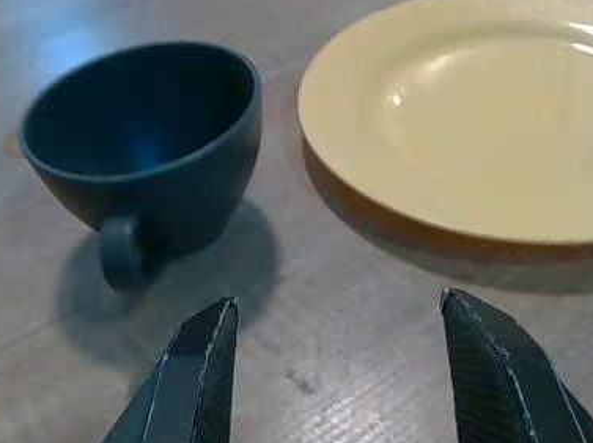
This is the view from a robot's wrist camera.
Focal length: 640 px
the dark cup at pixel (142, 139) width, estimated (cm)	9
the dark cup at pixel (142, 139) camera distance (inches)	11
